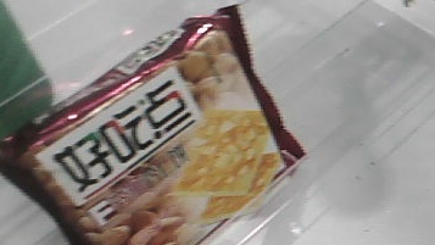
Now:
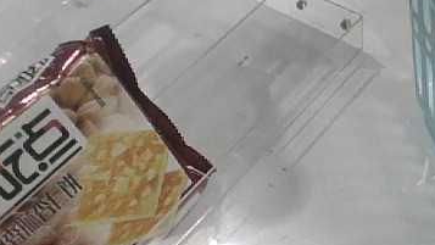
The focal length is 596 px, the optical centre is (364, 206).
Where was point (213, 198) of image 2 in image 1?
[301, 184]
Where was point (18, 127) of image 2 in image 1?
[142, 94]
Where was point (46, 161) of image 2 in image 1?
[162, 130]
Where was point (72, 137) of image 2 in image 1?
[188, 109]
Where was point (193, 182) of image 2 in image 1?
[285, 166]
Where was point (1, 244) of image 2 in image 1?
[109, 205]
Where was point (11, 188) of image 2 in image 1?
[127, 152]
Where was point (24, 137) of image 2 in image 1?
[146, 104]
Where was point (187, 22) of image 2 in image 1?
[288, 10]
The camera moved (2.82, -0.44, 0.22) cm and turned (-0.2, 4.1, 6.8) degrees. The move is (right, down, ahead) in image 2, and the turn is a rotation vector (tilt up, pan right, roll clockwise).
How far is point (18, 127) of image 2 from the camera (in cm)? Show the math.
Same point in image 1: (142, 94)
Lens distortion: too large to triangulate
Depth by eye: about 29.7 cm
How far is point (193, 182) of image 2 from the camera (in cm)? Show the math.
Same point in image 1: (285, 166)
Lens distortion: small
Corrected for the turn = (285, 166) rotated by (0.2, -4.1, -6.8) degrees = (237, 176)
Shift in x = 237 - 193 = 44 px
Pixels from centre = 237 - 364 = -127 px
Depth = (focal length * move right - pixels from centre * move ahead) / shift = (596 * 2.82 - (-127) * 0.22) / 44 = (1680.72 - (-27.94)) / 44 = 1708.66 / 44 = 38.8 cm
